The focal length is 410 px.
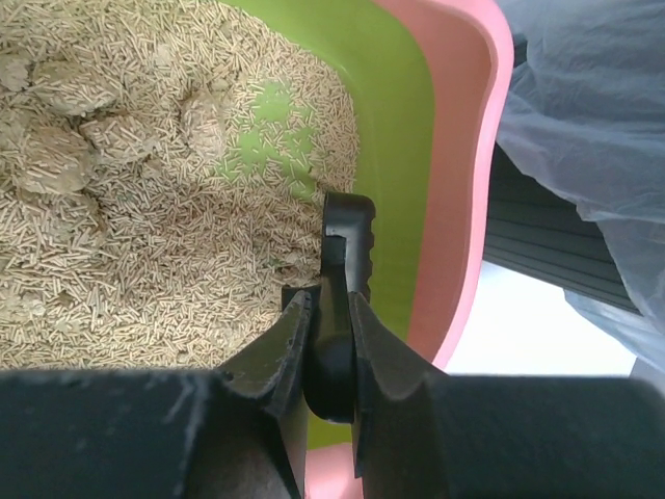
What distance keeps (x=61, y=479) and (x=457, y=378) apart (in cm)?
3.1

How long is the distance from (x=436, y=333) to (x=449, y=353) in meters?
0.013

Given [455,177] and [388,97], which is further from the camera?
[388,97]

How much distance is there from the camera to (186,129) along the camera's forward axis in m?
0.233

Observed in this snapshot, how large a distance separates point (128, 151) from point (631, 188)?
0.239m

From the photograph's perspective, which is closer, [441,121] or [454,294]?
[454,294]

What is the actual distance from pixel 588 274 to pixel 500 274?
185mm

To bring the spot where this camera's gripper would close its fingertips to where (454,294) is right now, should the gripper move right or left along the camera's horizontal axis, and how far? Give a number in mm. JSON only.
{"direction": "right", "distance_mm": 63}

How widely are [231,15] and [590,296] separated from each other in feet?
0.943

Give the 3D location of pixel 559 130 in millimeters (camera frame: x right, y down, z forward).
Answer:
(114, -62, 203)

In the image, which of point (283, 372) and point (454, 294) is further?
point (454, 294)

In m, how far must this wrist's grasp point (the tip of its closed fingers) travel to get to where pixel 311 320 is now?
0.035

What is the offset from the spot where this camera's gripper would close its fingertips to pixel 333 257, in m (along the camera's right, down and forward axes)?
(0.001, -0.015, 0.049)

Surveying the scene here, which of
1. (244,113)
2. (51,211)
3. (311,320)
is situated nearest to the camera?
(311,320)

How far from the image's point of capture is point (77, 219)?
20.3 centimetres

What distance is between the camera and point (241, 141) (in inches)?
10.64

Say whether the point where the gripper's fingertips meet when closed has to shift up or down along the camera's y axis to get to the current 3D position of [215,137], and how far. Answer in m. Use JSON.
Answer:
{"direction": "up", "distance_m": 0.084}

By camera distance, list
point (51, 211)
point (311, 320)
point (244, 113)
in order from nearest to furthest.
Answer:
point (311, 320) < point (51, 211) < point (244, 113)

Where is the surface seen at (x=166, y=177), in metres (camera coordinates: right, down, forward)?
(-0.102, -0.046, 0.245)

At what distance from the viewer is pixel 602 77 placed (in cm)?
19.7

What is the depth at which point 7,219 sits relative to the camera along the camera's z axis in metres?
0.191

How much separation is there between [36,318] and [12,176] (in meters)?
0.074

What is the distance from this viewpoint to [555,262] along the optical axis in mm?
258

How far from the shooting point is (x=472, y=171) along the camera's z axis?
19.5 centimetres

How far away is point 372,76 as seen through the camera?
0.268 metres

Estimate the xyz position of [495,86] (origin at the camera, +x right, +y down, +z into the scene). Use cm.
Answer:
(7.0, -7.2, 17.5)

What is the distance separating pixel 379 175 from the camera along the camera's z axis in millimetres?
293
